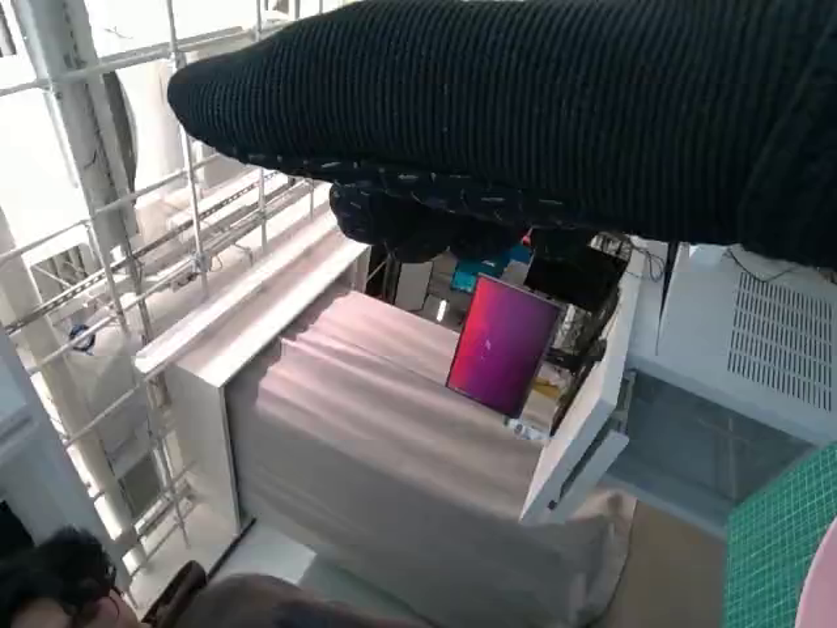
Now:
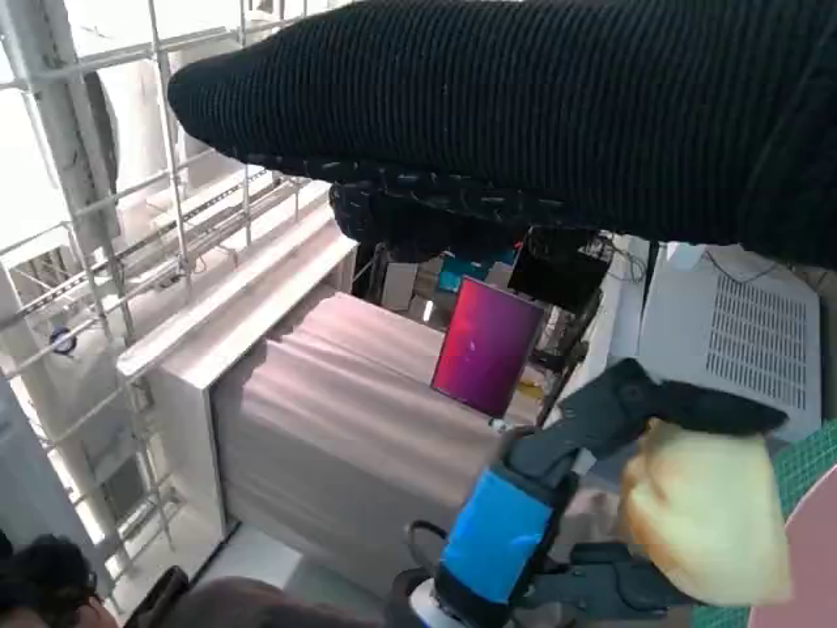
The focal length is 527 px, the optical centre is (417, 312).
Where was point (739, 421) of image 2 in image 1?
moved
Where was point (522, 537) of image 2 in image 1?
moved
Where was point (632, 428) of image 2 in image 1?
moved
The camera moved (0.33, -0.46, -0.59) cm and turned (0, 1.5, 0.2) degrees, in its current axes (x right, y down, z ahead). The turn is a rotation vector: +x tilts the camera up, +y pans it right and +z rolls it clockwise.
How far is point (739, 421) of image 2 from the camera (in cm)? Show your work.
Match in image 1: it moved, so can't triangulate
Depth ≈ 20.2 cm
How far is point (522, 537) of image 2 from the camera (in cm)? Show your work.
Match in image 1: it moved, so can't triangulate
Depth ≈ 24.3 cm
